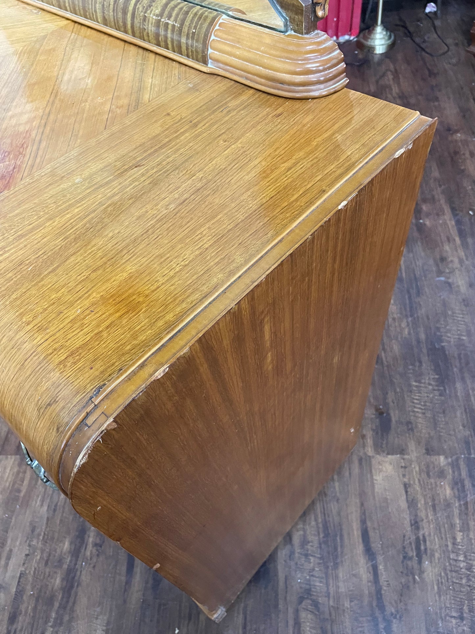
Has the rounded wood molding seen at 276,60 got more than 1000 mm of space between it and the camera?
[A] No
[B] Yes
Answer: [A]
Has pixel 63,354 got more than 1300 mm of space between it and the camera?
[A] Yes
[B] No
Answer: [B]
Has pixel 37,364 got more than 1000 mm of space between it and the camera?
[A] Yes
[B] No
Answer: [B]
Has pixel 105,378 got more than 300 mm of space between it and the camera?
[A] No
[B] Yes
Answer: [B]
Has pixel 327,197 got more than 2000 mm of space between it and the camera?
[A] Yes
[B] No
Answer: [B]
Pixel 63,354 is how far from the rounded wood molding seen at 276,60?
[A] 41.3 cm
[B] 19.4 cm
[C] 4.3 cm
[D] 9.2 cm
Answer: [A]
